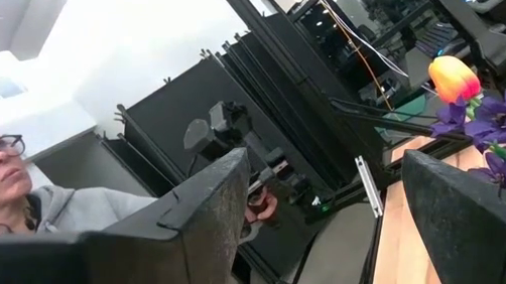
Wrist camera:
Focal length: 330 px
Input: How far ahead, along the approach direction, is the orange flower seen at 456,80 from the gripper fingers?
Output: The orange flower seen at 456,80: 156 mm.
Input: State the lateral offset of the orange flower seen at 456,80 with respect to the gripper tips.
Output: About 114 mm to the right.
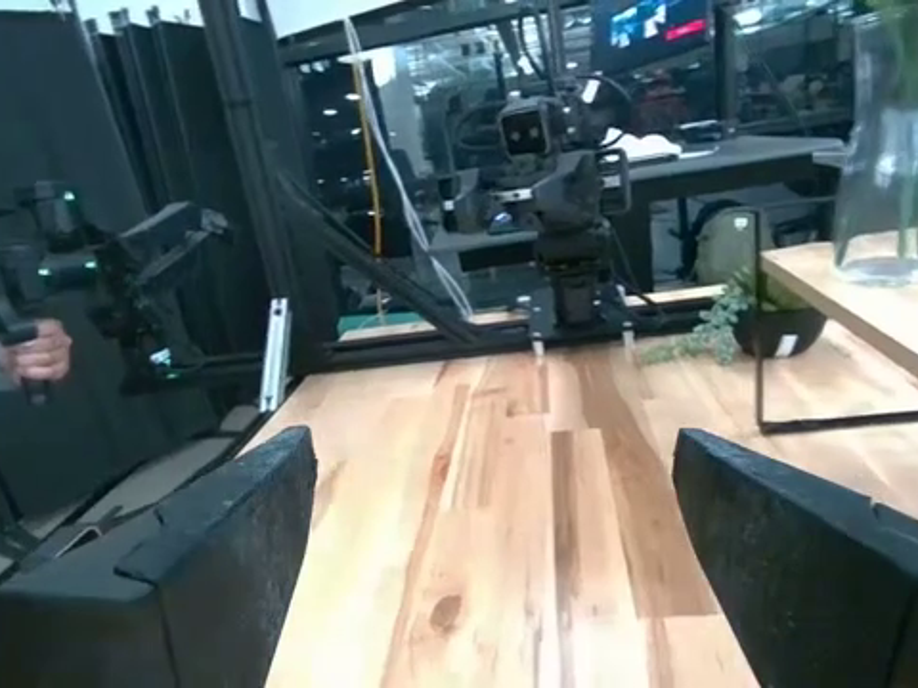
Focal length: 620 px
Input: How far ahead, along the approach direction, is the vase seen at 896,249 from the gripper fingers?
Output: The vase seen at 896,249: 245 mm.
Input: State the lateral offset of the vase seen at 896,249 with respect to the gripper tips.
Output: About 239 mm to the right.
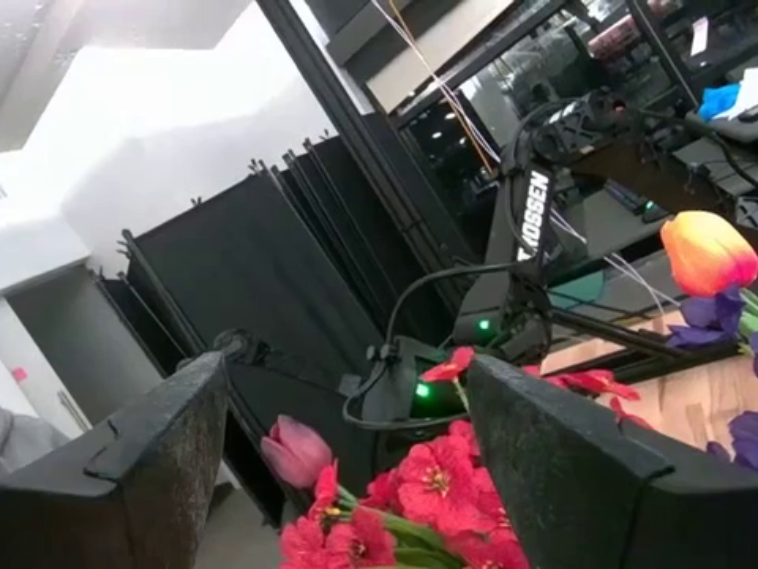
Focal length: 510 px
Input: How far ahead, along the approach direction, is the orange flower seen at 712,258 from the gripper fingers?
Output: The orange flower seen at 712,258: 133 mm.
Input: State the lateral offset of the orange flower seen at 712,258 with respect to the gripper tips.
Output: About 180 mm to the right.
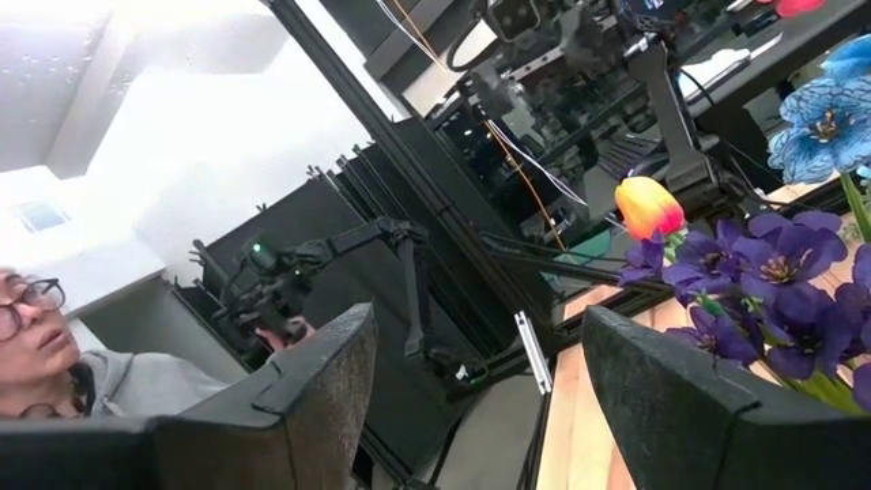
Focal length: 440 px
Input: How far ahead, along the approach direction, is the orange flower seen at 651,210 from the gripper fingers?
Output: The orange flower seen at 651,210: 149 mm.
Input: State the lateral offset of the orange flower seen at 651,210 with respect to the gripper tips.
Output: About 108 mm to the right.
